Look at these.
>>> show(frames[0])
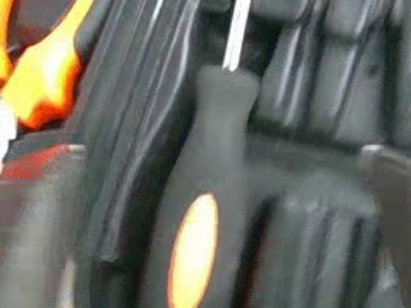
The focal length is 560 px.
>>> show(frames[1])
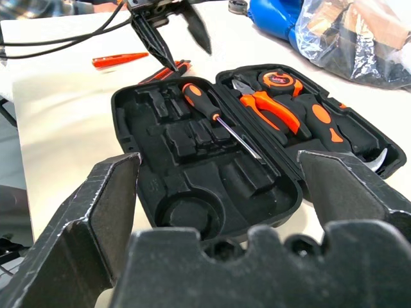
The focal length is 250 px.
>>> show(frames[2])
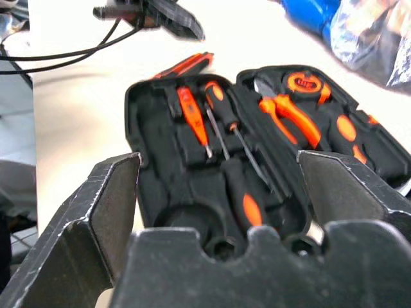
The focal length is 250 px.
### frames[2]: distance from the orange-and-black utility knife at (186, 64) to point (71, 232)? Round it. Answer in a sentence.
The orange-and-black utility knife at (186, 64) and point (71, 232) are 0.37 meters apart.

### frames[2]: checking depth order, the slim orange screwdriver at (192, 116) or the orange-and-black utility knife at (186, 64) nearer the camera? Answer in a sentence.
Of the slim orange screwdriver at (192, 116) and the orange-and-black utility knife at (186, 64), the one in front from the camera's view is the slim orange screwdriver.

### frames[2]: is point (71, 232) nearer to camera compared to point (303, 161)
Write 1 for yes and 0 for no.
1

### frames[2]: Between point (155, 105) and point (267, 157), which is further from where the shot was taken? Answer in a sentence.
Measured from the camera, the farther of point (267, 157) and point (155, 105) is point (155, 105).

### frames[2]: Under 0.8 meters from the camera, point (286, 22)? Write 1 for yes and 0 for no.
1

